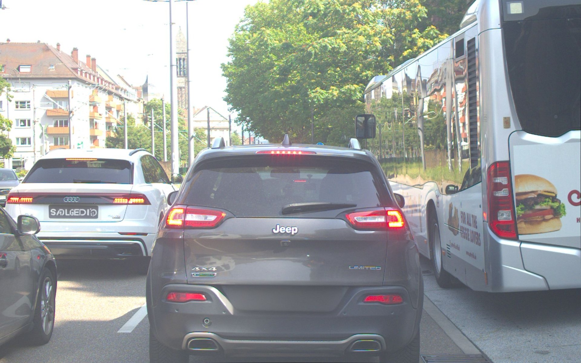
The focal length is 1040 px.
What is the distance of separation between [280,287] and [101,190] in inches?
269

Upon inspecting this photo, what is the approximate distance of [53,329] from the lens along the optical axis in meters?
8.46

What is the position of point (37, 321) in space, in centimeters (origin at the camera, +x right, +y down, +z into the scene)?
(-194, 110, 800)

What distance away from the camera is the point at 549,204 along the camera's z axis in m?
8.73

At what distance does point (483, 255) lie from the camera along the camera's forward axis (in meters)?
9.69

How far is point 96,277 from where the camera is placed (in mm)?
13287

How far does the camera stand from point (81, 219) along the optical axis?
12.7 meters

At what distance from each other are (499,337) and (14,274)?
13.8 feet

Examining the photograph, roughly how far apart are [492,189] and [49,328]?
3.92m

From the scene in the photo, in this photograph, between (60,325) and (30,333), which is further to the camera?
(60,325)

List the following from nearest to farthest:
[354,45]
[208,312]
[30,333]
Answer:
1. [208,312]
2. [30,333]
3. [354,45]

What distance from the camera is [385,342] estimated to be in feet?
20.8

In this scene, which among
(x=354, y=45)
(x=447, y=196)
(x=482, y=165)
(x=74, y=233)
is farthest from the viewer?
(x=354, y=45)

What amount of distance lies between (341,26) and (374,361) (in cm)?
5956

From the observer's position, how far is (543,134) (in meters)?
8.79

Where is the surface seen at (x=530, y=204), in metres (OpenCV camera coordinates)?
(2.04, 0.22, 8.76)

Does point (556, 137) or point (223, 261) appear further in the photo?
point (556, 137)

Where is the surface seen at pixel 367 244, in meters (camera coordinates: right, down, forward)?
(0.48, 0.41, 6.33)

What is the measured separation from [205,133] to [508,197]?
154 feet

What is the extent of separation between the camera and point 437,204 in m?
12.5

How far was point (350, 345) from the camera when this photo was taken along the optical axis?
20.6 ft

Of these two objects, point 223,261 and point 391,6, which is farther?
point 391,6

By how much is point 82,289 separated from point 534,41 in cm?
620
